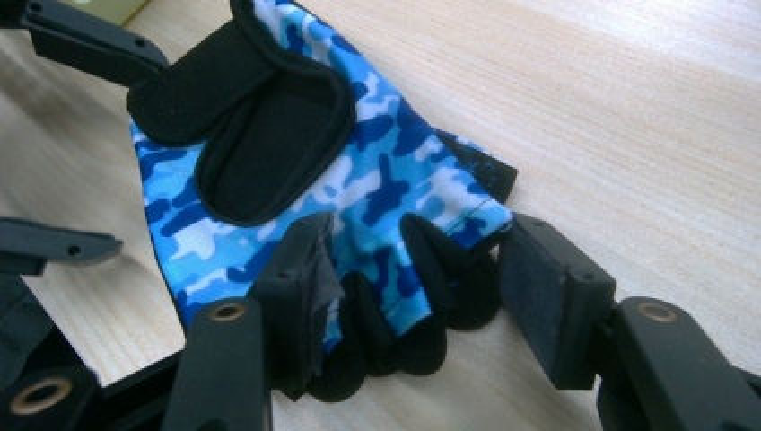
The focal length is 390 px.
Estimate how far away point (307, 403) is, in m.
0.112
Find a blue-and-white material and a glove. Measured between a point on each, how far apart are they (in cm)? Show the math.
Blue-and-white material: at (395, 175), depth ≈ 10.4 cm
Glove: at (280, 137), depth ≈ 11.4 cm
Offset across the image ≈ 3.5 cm
Depth offset = 11.4 - 10.4 = 1.0 cm
Distance = √(offset across the image² + depth offset²) = √(3.5² + 1.0²) = 3.6 cm
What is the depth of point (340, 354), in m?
0.087
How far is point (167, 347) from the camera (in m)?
0.127
